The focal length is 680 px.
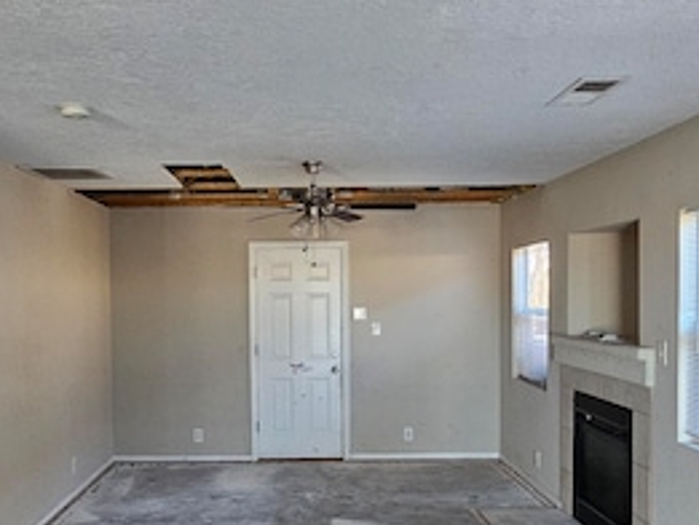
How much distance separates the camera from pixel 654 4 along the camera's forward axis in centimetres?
209

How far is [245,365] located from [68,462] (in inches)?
76.8

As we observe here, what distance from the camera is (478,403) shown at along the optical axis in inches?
262

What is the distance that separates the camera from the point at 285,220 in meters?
6.56

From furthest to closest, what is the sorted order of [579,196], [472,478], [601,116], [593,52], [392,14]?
[472,478] > [579,196] > [601,116] > [593,52] > [392,14]

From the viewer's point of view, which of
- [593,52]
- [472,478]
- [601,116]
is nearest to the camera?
[593,52]

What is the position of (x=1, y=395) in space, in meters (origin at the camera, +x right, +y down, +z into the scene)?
(-2.11, 0.81, 3.88)

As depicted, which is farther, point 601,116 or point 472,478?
point 472,478

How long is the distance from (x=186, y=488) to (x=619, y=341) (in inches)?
139

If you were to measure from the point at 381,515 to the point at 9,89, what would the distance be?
12.1ft

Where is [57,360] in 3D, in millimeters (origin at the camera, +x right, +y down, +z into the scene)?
(-2207, 747, 4876)

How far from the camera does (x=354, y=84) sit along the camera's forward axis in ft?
9.05

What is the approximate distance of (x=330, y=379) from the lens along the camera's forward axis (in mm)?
6554

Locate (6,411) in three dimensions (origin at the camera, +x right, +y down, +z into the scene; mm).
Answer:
(-2114, 921, 3938)

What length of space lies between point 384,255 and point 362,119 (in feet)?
11.2

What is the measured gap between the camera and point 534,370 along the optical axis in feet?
19.4

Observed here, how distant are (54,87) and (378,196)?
3984 millimetres

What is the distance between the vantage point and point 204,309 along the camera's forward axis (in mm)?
6494

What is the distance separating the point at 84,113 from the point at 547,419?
4.06 m

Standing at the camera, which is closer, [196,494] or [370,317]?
[196,494]

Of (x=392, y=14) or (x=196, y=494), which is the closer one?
(x=392, y=14)

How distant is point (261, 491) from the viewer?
213 inches

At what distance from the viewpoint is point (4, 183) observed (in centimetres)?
405
